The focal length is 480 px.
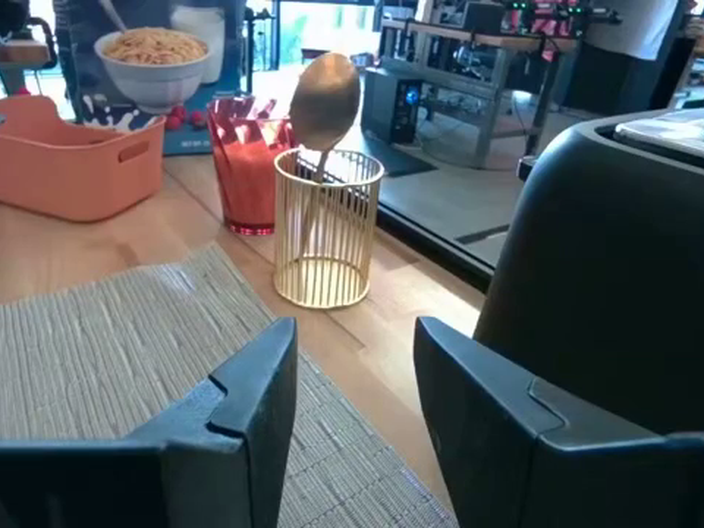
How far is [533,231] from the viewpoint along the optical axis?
179mm

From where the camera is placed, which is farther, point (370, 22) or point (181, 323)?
point (370, 22)

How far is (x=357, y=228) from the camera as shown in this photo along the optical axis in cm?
35.3

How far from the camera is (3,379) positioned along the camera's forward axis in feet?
0.86

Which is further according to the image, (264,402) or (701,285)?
(701,285)

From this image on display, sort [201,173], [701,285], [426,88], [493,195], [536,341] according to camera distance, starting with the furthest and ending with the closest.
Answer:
[426,88], [493,195], [201,173], [536,341], [701,285]

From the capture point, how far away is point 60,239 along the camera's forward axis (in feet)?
1.37

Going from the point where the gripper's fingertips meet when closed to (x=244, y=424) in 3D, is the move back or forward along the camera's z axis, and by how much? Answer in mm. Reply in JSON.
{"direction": "back", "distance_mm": 50}

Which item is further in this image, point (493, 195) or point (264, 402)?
point (493, 195)

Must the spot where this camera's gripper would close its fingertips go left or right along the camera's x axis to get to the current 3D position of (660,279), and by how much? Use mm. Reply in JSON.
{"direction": "right", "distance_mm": 86}

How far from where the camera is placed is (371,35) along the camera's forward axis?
3404 millimetres

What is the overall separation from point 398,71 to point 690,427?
318.2 cm

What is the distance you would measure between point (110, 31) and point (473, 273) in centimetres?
51.7

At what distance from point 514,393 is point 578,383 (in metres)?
0.12

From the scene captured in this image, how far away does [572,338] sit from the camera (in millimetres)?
170

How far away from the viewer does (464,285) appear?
15.86 inches

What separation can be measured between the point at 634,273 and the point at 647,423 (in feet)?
0.15

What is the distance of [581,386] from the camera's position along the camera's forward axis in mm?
170

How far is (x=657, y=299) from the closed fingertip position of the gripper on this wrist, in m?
0.09

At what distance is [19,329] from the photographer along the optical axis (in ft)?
0.98

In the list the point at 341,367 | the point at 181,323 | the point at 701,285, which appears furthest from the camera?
the point at 181,323

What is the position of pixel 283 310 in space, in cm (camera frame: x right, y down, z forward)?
(-4.9, 3.3, 33.7)

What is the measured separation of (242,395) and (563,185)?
139 millimetres

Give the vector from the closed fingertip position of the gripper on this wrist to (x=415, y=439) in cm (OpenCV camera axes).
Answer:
(2.8, 6.8, 12.9)

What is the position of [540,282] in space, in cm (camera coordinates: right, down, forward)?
(6.8, 0.7, 17.7)

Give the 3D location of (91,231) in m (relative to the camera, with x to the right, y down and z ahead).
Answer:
(-0.249, -0.032, 0.439)

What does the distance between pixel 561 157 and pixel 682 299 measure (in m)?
0.06
